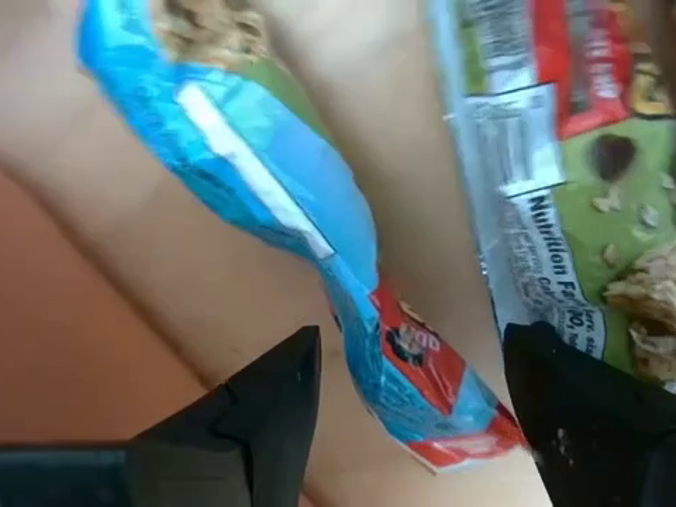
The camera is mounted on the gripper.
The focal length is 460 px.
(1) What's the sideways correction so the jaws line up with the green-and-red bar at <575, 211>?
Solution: Right: 0.029 m
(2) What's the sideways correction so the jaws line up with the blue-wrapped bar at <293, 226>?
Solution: Left: 0.025 m
